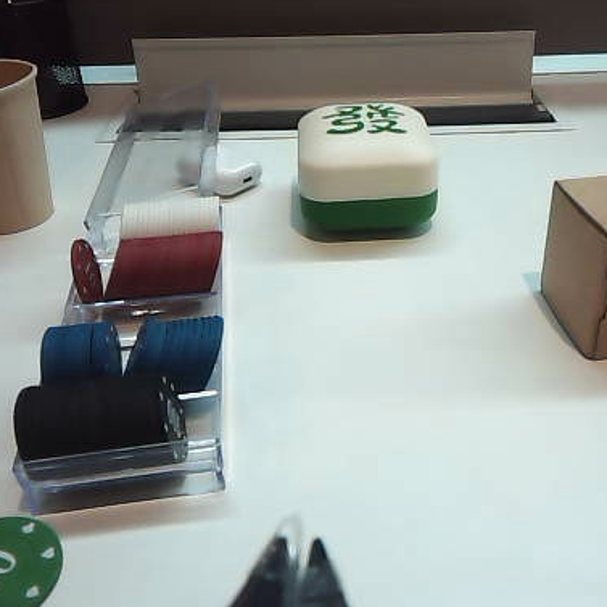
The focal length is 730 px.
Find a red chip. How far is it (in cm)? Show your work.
Position in the image: (82, 256)
Opposite edges: (82, 241), (90, 301)
Size in pixels = √((90 − 82)² + (301 − 241)²) = 61 px
Physical size ≈ 3.2 cm
Depth = focal length × physical size ÷ size in pixels = 730 × 3.2 ÷ 61 = 38.3 cm
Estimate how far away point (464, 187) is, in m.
0.523
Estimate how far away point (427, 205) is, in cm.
44.7
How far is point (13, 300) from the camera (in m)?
0.407
